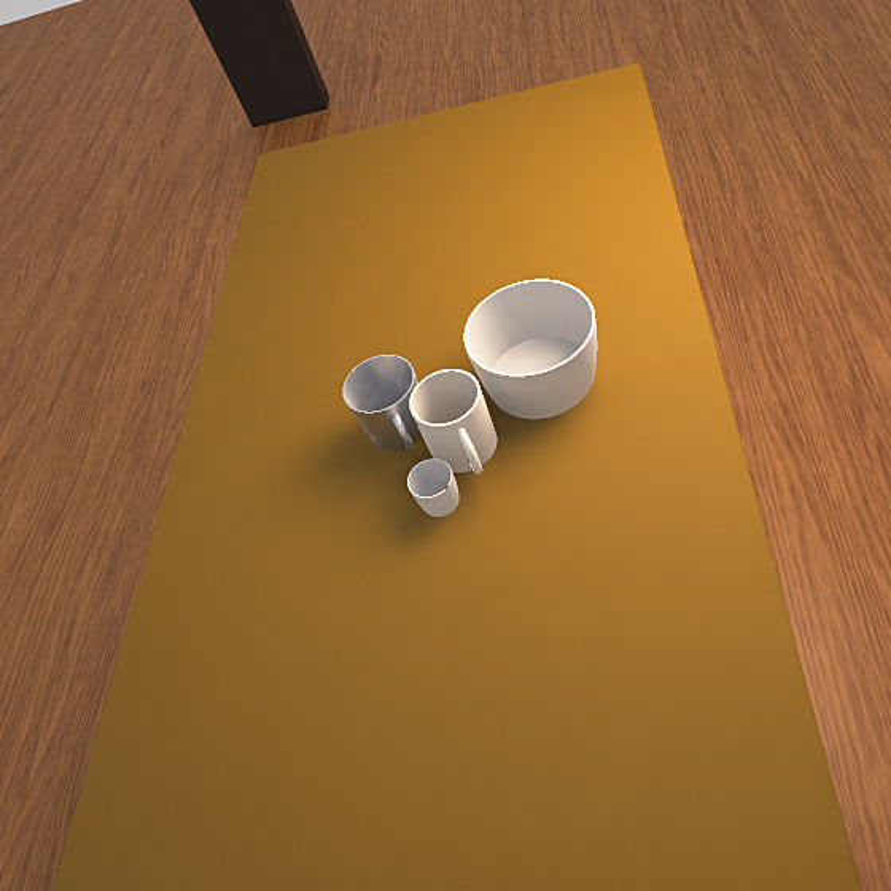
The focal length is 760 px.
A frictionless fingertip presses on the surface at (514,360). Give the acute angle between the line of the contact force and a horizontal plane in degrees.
90
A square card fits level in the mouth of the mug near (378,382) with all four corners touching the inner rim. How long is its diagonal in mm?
85
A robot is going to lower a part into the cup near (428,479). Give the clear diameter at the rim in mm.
48
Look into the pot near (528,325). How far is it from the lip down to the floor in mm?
87
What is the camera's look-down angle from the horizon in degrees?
51
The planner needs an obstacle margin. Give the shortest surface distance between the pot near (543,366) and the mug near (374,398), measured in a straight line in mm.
66
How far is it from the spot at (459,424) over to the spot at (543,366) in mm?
181
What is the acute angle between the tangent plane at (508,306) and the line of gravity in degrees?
4
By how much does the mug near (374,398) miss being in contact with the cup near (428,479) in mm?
34
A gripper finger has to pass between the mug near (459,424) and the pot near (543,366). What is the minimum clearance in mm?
15
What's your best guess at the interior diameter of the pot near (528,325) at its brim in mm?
145
